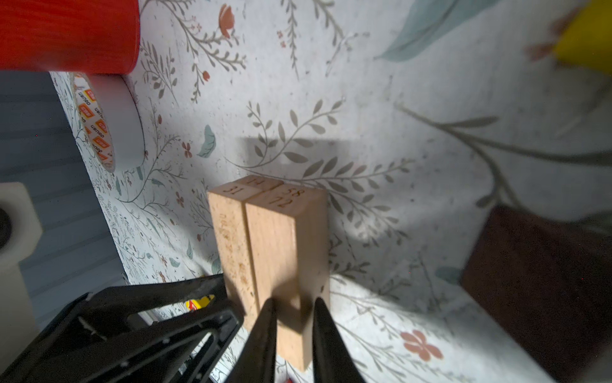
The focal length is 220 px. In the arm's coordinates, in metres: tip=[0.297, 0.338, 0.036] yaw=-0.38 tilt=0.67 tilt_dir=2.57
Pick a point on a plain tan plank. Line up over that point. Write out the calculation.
Plain tan plank: at (287, 212)
Where the gripper would land: (320, 278)
Gap right in the image ≈ 0.000 m
Gap up in the image ≈ 0.046 m
Image right, in the arm's axes = (cos(yaw), sin(yaw)) = (cos(-0.38), sin(-0.38)) = (0.929, -0.371)
Image up, in the arm's axes = (-sin(yaw), cos(yaw)) = (0.371, 0.929)
Move = gap right · image right + gap up · image up = 0.000 · (0.929, -0.371) + 0.046 · (0.371, 0.929) = (0.017, 0.043) m
New position = tip + move = (0.297, 0.338) + (0.017, 0.043) = (0.314, 0.381) m
Distance to move = √(0.017² + 0.043²) = 0.046 m
Lined up to begin with (within 0.02 m)? 0.046 ≥ 0.02, so no
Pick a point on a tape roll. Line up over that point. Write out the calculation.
Tape roll: at (103, 97)
Where the gripper would land: (320, 278)
Gap right in the image ≈ -0.193 m
Gap up in the image ≈ 0.083 m
Image right, in the arm's axes = (cos(yaw), sin(yaw)) = (cos(-0.38), sin(-0.38)) = (0.929, -0.371)
Image up, in the arm's axes = (-sin(yaw), cos(yaw)) = (0.371, 0.929)
Move = gap right · image right + gap up · image up = -0.193 · (0.929, -0.371) + 0.083 · (0.371, 0.929) = (-0.149, 0.149) m
New position = tip + move = (0.297, 0.338) + (-0.149, 0.149) = (0.148, 0.487) m
Distance to move = √((-0.149)² + 0.149²) = 0.211 m
Lined up to begin with (within 0.02 m)? 0.211 ≥ 0.02, so no
